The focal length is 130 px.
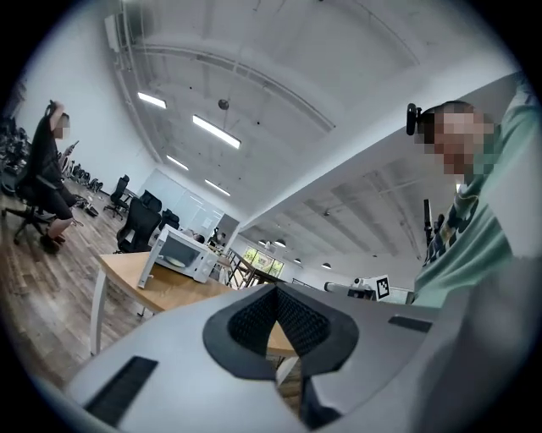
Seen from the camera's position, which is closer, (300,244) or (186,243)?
(186,243)

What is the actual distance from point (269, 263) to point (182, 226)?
5.157 metres

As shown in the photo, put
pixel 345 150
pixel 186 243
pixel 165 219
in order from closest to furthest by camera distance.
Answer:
pixel 186 243
pixel 345 150
pixel 165 219

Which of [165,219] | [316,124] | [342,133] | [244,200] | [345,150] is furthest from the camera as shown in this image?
[244,200]

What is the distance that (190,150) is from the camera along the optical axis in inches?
188.31

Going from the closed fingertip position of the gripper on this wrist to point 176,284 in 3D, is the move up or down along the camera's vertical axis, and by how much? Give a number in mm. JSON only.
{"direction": "down", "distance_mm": 350}

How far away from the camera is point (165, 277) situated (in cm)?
59.8

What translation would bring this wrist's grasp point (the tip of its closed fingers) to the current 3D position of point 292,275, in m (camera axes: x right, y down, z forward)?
(1.182, 3.520, 7.524)

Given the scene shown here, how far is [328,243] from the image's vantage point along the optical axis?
706.4 cm

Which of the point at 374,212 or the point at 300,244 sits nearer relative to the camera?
the point at 374,212

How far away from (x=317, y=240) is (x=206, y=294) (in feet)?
22.566

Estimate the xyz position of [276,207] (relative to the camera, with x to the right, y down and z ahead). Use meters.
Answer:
(0.054, -0.216, 2.454)

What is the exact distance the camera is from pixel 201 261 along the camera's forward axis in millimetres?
862

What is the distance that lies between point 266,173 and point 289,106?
2.559m

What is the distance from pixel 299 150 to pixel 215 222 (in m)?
4.829

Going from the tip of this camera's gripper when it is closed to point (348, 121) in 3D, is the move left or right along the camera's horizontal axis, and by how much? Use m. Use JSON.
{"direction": "right", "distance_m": 1.118}

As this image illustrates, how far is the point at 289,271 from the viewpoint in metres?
7.638

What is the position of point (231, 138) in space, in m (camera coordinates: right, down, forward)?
(-0.812, -1.560, 2.166)

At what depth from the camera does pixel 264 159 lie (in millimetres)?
3597

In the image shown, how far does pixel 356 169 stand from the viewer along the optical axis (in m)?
0.980

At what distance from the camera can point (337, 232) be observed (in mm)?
5383

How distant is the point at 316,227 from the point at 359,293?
6.004m

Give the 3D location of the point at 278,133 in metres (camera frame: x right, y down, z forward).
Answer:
(0.102, -1.948, 2.582)

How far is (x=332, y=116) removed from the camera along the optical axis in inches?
62.22

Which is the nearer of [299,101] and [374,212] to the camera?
[299,101]

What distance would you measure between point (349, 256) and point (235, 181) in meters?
7.111

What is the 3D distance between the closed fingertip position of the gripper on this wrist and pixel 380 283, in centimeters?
35.2
